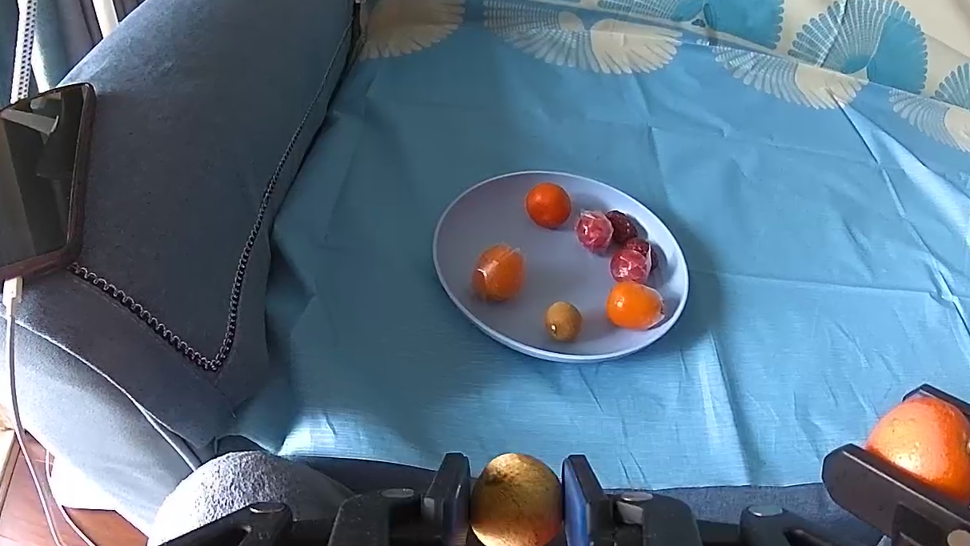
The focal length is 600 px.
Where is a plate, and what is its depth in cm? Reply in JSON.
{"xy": [457, 262], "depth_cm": 43.9}
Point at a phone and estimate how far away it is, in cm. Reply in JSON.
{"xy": [29, 188], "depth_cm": 23.5}
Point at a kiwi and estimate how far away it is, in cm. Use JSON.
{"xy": [517, 504], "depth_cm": 13.0}
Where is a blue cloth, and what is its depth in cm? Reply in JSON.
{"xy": [857, 238], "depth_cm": 55.0}
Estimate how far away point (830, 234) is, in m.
0.55
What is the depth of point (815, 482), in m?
0.38
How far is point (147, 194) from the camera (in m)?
0.29
